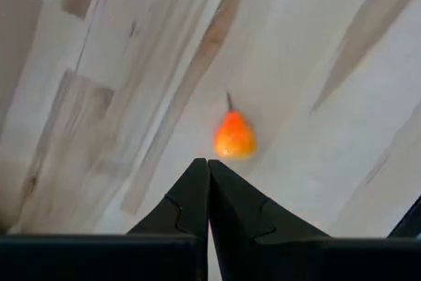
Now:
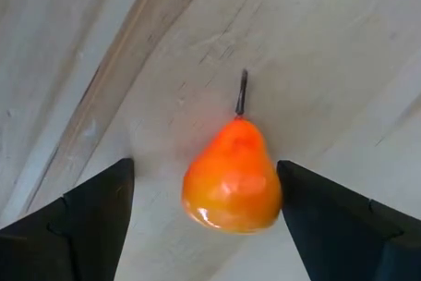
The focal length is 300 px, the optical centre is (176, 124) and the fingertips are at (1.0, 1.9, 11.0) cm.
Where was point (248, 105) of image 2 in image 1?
[234, 105]
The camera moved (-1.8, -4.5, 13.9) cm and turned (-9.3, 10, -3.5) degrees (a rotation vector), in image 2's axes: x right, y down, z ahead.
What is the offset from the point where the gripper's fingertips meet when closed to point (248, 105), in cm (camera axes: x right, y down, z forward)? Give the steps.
Same point in image 1: (234, 105)
Lens distortion: small
Without the rotation = (234, 105) rotated by (9.3, -10, 3.5) degrees = (184, 58)
Shift in x = 184 - 248 = -64 px
Pixels from centre = 184 - 176 = 8 px
Depth = (focal length · move right - pixels from centre · move ahead) / shift = (300 · (-1.8) - 8 · 13.9) / (-64) = (-540 - 111.2) / (-64) = -651.2 / (-64) = 10.2 cm
Right of the camera = (x - centre x) · depth / focal length = (248 - 176) · 10.2 / 300 = 2.4 cm
Down from the camera = (y - centre y) · depth / focal length = (105 - 124) · 10.2 / 300 = -0.6 cm
Offset = (right, down, depth) - fingertips = (2.4, -0.6, 10.2) - (1.0, 1.9, 11.0) = (1.4, -2.5, -0.8) cm
Between the fingers? no
